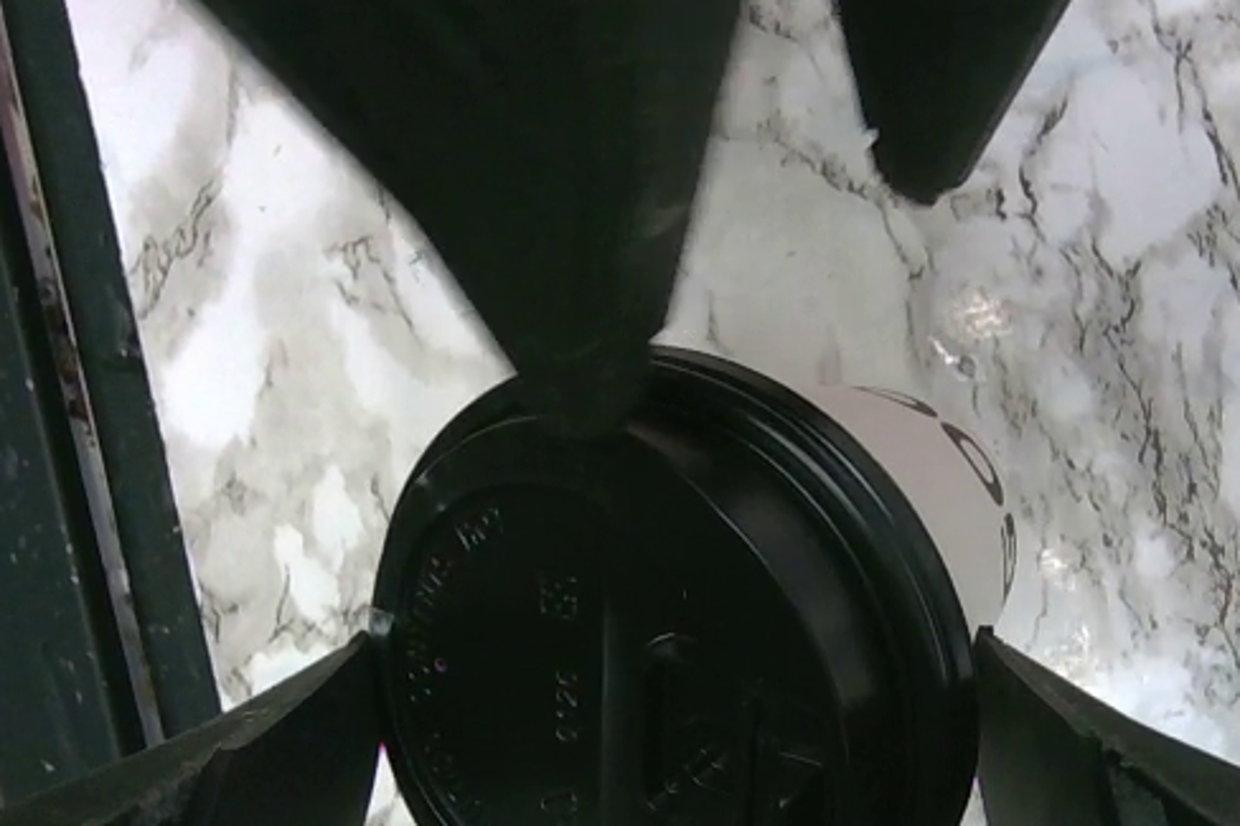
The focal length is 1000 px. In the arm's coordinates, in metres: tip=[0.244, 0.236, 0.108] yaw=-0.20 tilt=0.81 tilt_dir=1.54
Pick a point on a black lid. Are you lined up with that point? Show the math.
Black lid: at (677, 662)
Spot straight below the gripper: (675, 670)
Gap right in the image ≈ 0.007 m
Gap up in the image ≈ 0.006 m
Image right, in the arm's axes = (cos(yaw), sin(yaw)) = (cos(-0.20), sin(-0.20)) = (0.980, -0.199)
Image up, in the arm's axes = (-sin(yaw), cos(yaw)) = (0.199, 0.980)
Move = gap right × image right + gap up × image up = 0.007 × (0.980, -0.199) + 0.006 × (0.199, 0.980) = (0.008, 0.004) m
Target = tip + move = (0.244, 0.236) + (0.008, 0.004) = (0.252, 0.240) m
Distance to move = √(0.008² + 0.004²) = 0.009 m
Lined up (within 0.02 m)? 0.009 < 0.02, so yes
